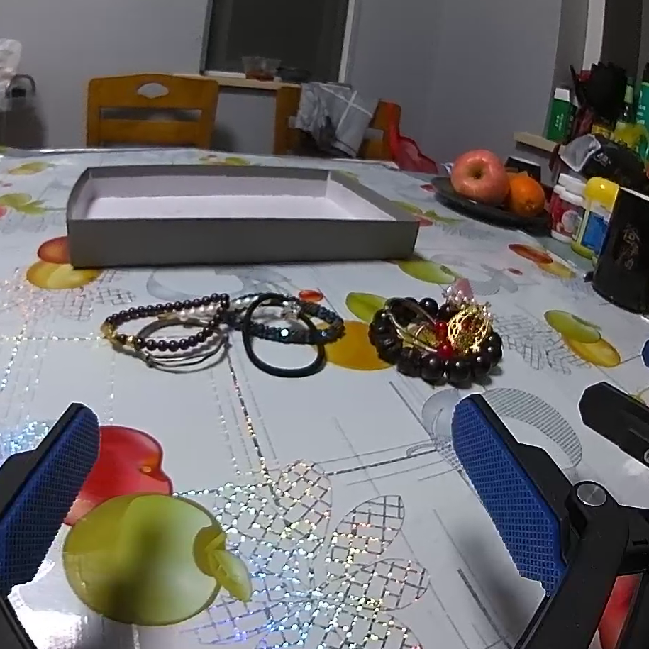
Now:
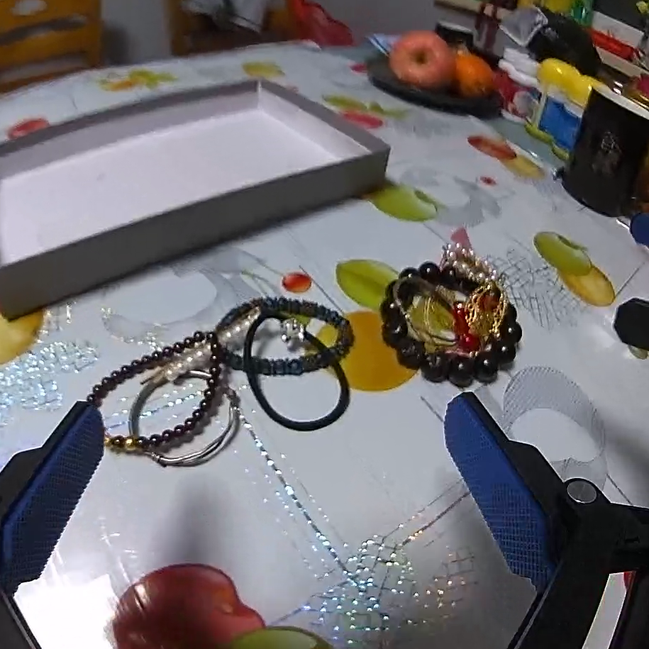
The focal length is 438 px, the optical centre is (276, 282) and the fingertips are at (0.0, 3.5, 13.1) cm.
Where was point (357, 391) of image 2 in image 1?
[333, 364]
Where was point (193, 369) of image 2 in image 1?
[202, 316]
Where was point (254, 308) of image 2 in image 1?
[266, 296]
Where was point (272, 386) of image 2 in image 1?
[261, 344]
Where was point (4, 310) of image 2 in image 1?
[73, 262]
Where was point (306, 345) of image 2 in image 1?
[300, 323]
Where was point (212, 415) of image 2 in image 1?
[204, 348]
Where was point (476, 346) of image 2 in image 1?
[453, 355]
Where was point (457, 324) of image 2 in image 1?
[438, 336]
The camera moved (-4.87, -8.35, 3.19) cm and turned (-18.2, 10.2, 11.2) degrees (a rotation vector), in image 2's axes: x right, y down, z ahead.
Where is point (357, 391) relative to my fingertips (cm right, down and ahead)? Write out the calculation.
Match in image 1: (333, 364)
Lens distortion: small
Corrected for the turn = (333, 364) rotated by (18.2, -10.2, -11.2) degrees = (255, 219)
Shift in y = 219 - 391 = -172 px
Pixels from centre = 219 - 282 = -63 px
Depth = (focal length * move down - pixels from centre * move ahead) / shift = (438 * (-8.35) - (-63) * 3.19) / (-172) = (-3657.3 - (-200.97)) / (-172) = -3456.33 / (-172) = 20.1 cm
Right of the camera: about 3.8 cm
Down from the camera: about 5.2 cm
From the fingertips = (right, down, depth) - fingertips = (3.8, 5.2, 20.1) - (0.0, 3.5, 13.1) = (3.8, 1.7, 7.0) cm
Between the fingers? no
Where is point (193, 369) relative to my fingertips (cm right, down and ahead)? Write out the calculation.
Match in image 1: (202, 316)
Lens distortion: small
Corrected for the turn = (202, 316) rotated by (18.2, -10.2, -11.2) degrees = (110, 197)
Shift in y = 197 - 369 = -172 px
Pixels from centre = 197 - 282 = -85 px
Depth = (focal length * move down - pixels from centre * move ahead) / shift = (438 * (-8.35) - (-85) * 3.19) / (-172) = (-3657.3 - (-271.15)) / (-172) = -3386.15 / (-172) = 19.7 cm
Right of the camera = (x - centre x) * depth / focal length = (193 - 276) * 19.7 / 438 = -3.7 cm
Down from the camera = (y - centre y) * depth / focal length = (369 - 282) * 19.7 / 438 = 3.9 cm
From the fingertips = (right, down, depth) - fingertips = (-3.7, 3.9, 19.7) - (0.0, 3.5, 13.1) = (-3.7, 0.4, 6.6) cm
Between the fingers? no
